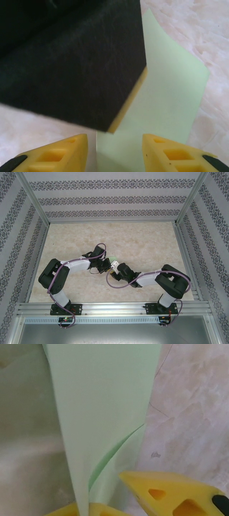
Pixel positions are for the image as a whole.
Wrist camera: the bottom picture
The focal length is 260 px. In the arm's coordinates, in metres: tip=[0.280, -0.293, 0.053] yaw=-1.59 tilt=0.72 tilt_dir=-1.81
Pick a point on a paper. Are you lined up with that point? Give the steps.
Paper: pixel (104, 361)
Where the gripper would land if lowered straight down: (35, 459)
Error right in the image ≈ 0.042 m
Error up in the image ≈ 0.038 m
Image right, in the arm's axes = (cos(yaw), sin(yaw)) = (cos(-1.59), sin(-1.59)) = (-0.019, -1.000)
Image up, in the arm's axes = (-sin(yaw), cos(yaw)) = (1.000, -0.019)
Move = error right · image right + error up · image up = 0.042 · (-0.019, -1.000) + 0.038 · (1.000, -0.019) = (0.037, -0.043) m
New position = tip + move = (0.280, -0.293) + (0.037, -0.043) = (0.317, -0.336) m
Distance to move = √(0.037² + (-0.043)²) = 0.057 m
Lined up (within 0.02 m)? 0.057 ≥ 0.02, so no
